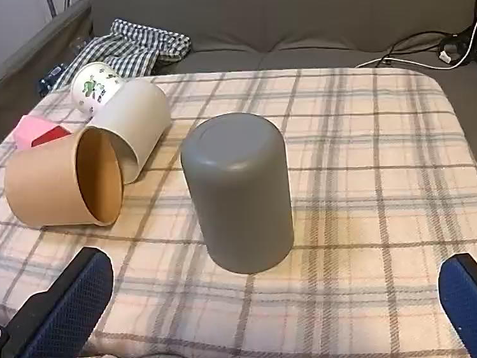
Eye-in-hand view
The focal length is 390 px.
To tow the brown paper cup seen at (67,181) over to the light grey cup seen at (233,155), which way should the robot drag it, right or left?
right
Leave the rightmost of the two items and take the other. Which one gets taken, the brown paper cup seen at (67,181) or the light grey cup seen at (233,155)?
the brown paper cup
